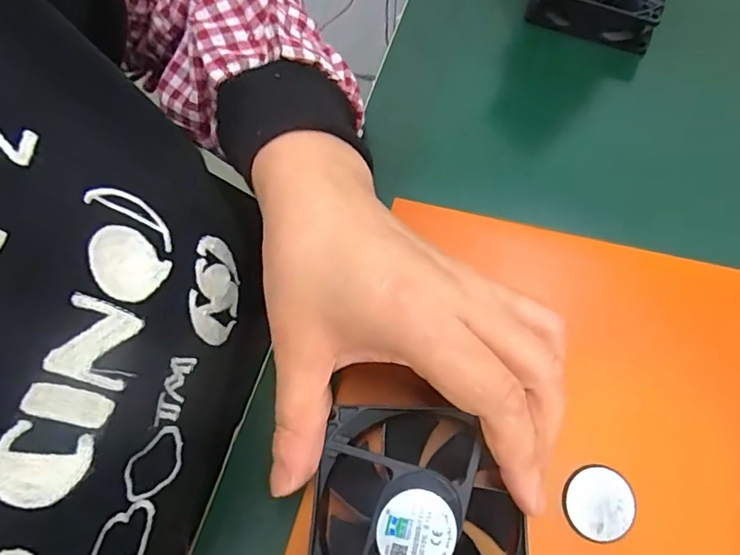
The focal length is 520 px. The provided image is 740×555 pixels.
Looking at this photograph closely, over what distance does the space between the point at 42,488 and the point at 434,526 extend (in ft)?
0.402

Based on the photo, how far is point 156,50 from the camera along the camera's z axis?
291 mm

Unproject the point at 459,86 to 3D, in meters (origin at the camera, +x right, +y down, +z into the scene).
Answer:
(0.110, -0.223, 0.602)

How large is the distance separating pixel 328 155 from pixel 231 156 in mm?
68

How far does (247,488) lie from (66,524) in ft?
0.283

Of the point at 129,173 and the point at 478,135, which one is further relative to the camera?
the point at 478,135

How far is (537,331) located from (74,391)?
156 millimetres

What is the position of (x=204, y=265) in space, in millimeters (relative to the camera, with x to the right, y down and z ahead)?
(-64, -4, 219)

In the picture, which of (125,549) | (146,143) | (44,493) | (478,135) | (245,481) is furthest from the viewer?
(478,135)

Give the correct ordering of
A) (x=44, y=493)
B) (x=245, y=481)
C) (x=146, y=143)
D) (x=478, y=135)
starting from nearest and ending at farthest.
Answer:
(x=44, y=493), (x=146, y=143), (x=245, y=481), (x=478, y=135)

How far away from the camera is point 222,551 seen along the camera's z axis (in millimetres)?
236

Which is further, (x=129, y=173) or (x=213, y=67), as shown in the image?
(x=213, y=67)

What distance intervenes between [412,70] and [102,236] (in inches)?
20.20

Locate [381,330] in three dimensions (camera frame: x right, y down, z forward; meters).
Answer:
(0.005, 0.019, 0.181)

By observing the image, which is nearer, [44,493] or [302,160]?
[44,493]

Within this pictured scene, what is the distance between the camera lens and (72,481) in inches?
6.81

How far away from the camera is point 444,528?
17.9cm

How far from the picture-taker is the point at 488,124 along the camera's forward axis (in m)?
0.616

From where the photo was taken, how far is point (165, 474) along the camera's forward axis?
0.679ft

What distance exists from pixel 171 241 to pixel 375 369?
0.316 feet

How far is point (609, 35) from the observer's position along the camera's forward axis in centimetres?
30.8

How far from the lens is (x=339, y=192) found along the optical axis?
0.216m

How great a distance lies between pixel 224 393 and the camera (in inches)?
9.30
